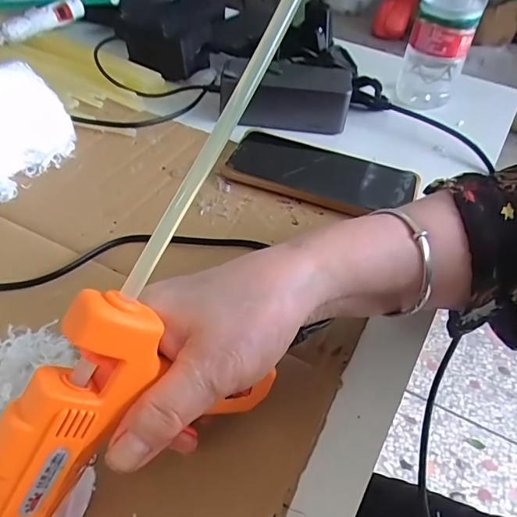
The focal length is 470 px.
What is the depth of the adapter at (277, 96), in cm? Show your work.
Opposite edges: (220, 88), (350, 101)
True span ≈ 13.3 cm
Apparent span = √((350 - 220)² + (101 - 88)²) = 131 px
Depth = focal length · true span / apparent span = 470 · 13.3 / 131 = 47.7 cm
